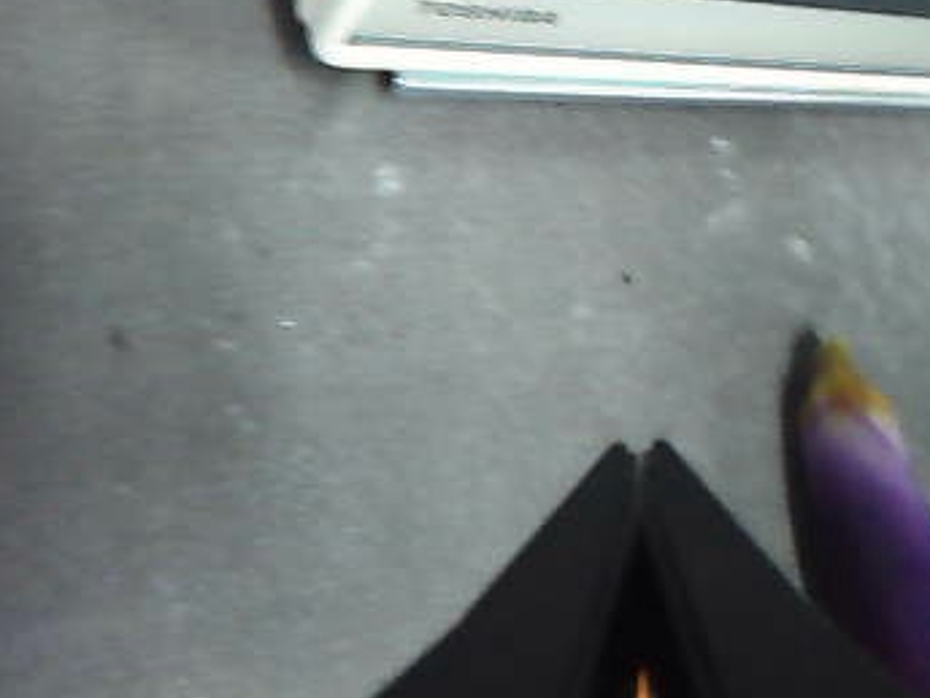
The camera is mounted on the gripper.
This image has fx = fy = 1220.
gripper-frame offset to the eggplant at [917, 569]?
75mm right, then 149mm down, then 176mm forward
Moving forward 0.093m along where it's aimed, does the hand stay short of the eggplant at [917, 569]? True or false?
true
